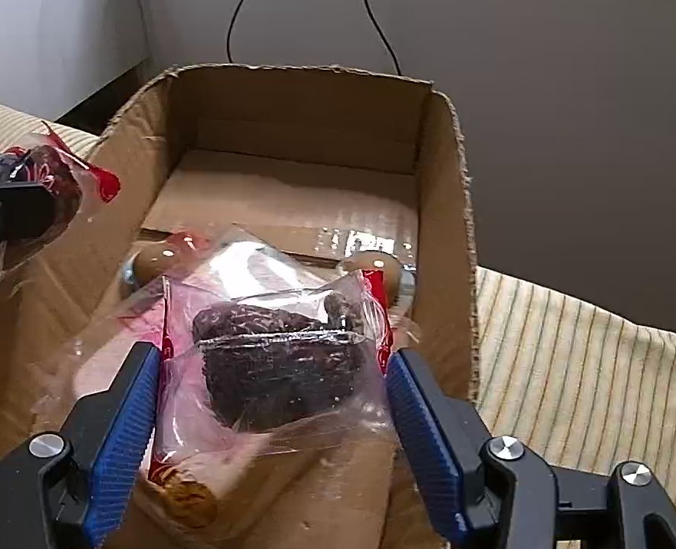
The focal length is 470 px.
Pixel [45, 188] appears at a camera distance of 13 centimeters.
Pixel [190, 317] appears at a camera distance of 11 centimeters.
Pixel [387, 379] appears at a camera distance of 11 centimeters.
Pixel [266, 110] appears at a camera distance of 27 centimeters.
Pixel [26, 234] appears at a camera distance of 13 centimeters.
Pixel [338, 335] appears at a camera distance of 11 centimeters.
